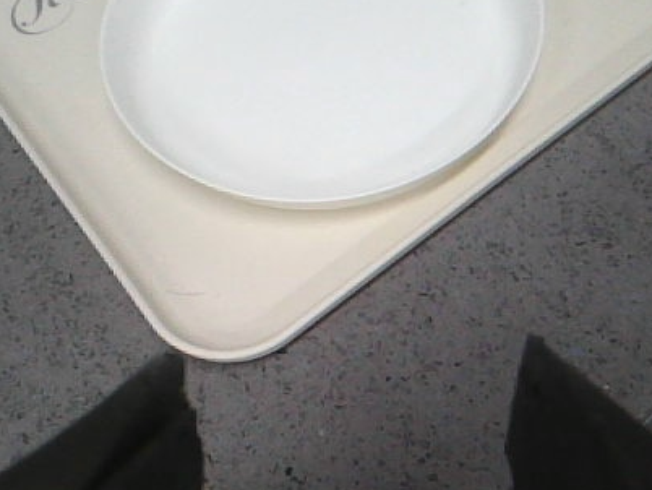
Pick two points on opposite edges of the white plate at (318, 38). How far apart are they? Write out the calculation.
Physical size ≈ 18.1 cm
Opposite edges: (101, 41), (540, 41)
Size in pixels = 540 - 101 = 439 px
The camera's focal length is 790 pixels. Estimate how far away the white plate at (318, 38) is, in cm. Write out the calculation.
Depth = focal length × physical size / size in pixels = 790 × 18.1 / 439 = 32.6 cm
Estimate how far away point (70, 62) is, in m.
0.35
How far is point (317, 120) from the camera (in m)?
0.33
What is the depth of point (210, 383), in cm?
27.7
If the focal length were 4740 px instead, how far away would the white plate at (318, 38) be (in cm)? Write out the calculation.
Depth = focal length × physical size / size in pixels = 4740 × 18.1 / 439 = 195.4 cm
